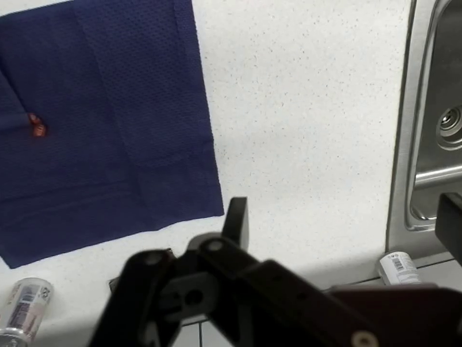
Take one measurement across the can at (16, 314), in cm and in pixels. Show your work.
True span ≈ 5.6 cm
Edges: (2, 307), (38, 326)
Span in pixels = √((38 − 2)² + (326 − 307)²) = 41 px
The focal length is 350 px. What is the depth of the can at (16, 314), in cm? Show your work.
Depth = focal length × true span / span in pixels = 350 × 5.6 / 41 = 47.8 cm
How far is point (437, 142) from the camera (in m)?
0.78
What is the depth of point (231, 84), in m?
0.48
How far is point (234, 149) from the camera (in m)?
0.53
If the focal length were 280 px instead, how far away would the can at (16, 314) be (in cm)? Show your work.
Depth = focal length × true span / span in pixels = 280 × 5.6 / 41 = 38.2 cm
